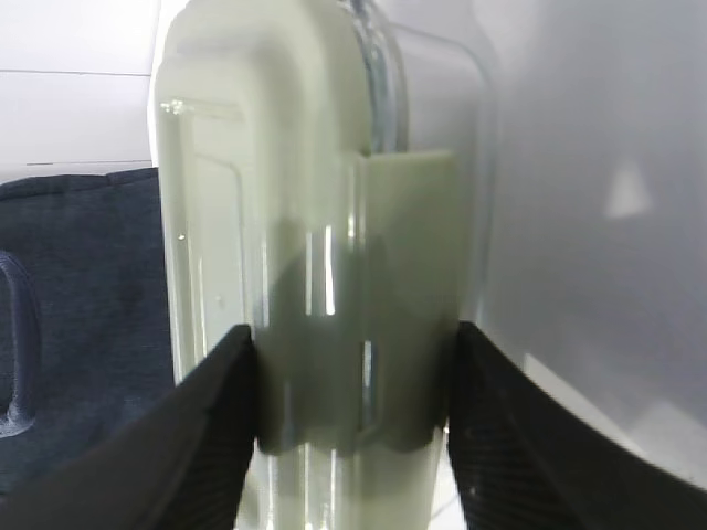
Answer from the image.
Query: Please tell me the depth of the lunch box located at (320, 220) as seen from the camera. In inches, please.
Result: 3.6 in
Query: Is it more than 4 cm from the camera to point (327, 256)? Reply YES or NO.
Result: YES
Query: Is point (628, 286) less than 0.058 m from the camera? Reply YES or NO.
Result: NO
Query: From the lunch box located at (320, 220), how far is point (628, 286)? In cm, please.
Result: 6.7 cm
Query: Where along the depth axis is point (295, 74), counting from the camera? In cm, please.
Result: 9.1 cm
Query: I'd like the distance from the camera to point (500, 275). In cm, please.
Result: 14.8 cm
